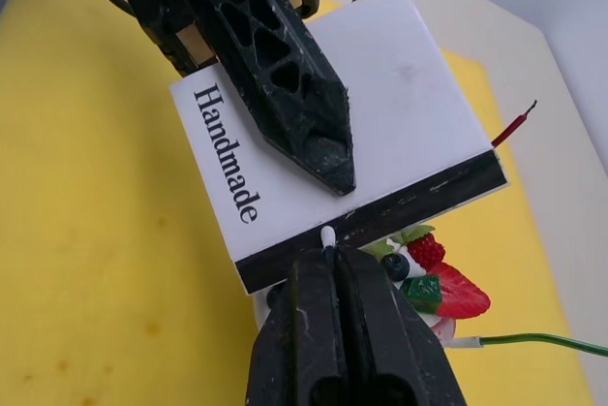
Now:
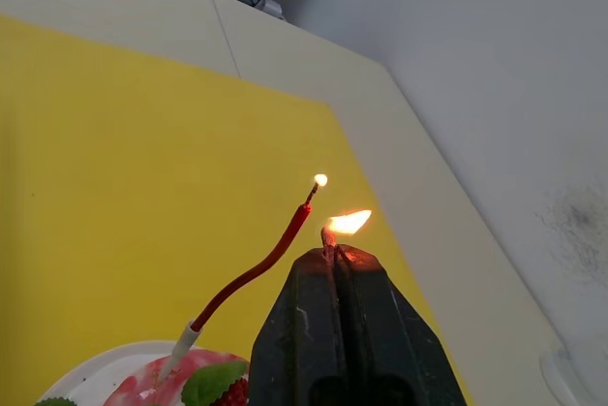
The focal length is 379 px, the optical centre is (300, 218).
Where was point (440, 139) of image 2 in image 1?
[584, 112]
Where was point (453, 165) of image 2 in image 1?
[592, 140]
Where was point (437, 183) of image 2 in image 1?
[571, 155]
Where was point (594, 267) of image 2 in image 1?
out of view
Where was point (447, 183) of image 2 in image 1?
[582, 157]
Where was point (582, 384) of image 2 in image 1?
out of view
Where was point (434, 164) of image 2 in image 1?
[572, 136]
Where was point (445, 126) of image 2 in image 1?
[593, 99]
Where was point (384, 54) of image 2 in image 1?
[539, 17]
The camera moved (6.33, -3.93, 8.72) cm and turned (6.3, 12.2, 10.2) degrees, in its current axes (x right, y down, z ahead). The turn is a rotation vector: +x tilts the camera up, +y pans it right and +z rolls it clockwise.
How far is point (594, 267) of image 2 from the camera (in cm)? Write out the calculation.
Same point in image 1: out of view, so can't triangulate
Depth by eye ≈ 48.7 cm
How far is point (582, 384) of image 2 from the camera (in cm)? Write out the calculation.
Same point in image 1: out of view, so can't triangulate
Depth by eye ≈ 40.6 cm
